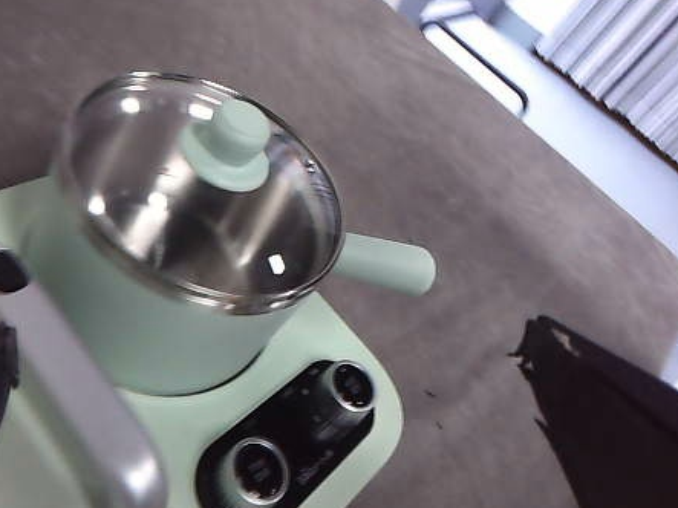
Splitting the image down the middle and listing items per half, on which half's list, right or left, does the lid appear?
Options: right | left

left

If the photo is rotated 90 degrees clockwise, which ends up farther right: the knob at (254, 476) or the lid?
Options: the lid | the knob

the lid

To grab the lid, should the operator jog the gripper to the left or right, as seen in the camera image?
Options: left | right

left

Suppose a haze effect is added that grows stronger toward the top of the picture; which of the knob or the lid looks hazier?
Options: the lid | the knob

the lid

